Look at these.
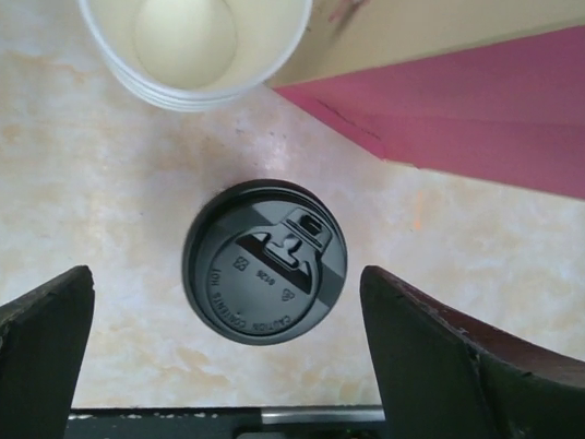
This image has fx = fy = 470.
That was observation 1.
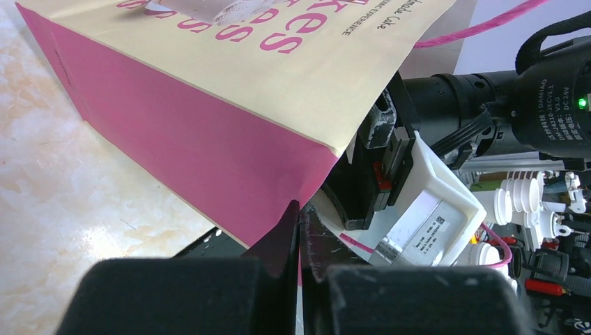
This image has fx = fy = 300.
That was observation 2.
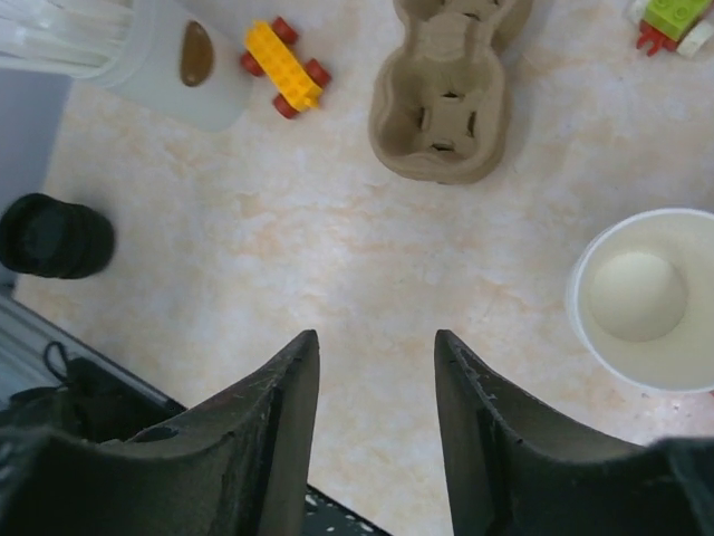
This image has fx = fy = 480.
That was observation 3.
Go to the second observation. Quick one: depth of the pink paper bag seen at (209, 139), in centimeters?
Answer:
Maybe 15.9 cm.
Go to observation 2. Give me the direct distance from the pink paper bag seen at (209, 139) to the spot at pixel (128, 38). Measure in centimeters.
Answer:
8.8 cm
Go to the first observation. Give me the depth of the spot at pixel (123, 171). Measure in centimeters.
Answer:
32.8 cm.
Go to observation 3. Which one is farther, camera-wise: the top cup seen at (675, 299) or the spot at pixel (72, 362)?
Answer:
The spot at pixel (72, 362), I'd say.
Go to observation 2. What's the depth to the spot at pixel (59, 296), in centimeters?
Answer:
Maybe 27.8 cm.
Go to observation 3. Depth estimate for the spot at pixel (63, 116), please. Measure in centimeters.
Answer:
Looks like 65.8 cm.
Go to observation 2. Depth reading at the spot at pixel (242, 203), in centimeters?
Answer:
Looks like 17.3 cm.
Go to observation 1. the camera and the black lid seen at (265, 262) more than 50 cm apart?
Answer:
no
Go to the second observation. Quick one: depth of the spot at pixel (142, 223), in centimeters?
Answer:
Approximately 32.6 cm.
